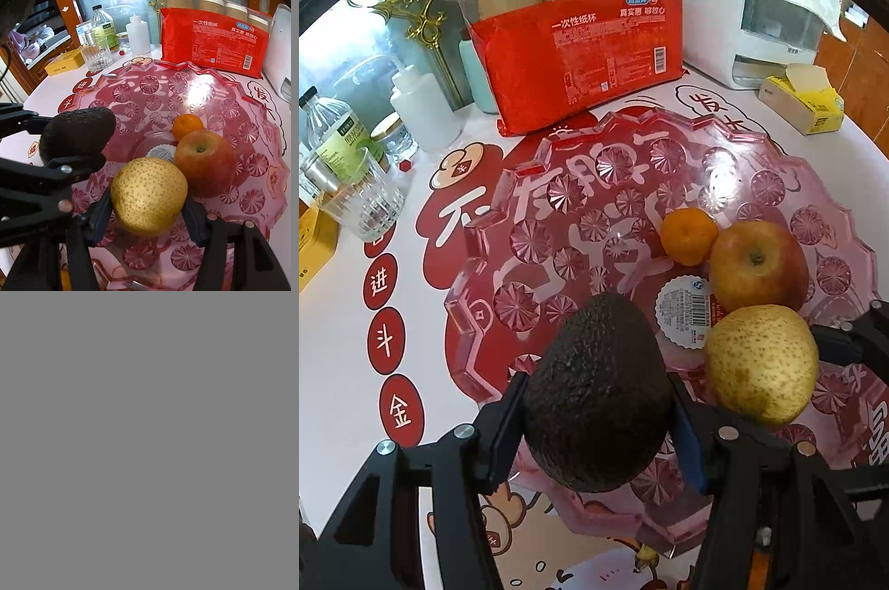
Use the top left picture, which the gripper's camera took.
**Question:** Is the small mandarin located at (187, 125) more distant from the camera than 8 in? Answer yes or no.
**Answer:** No

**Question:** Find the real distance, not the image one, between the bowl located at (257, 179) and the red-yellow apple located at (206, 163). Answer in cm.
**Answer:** 7.3

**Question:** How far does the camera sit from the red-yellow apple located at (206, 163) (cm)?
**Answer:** 10.7

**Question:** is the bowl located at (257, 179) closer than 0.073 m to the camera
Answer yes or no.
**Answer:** No

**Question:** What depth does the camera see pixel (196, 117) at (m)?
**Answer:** 0.160

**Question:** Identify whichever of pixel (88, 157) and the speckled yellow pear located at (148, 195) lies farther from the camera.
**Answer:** pixel (88, 157)

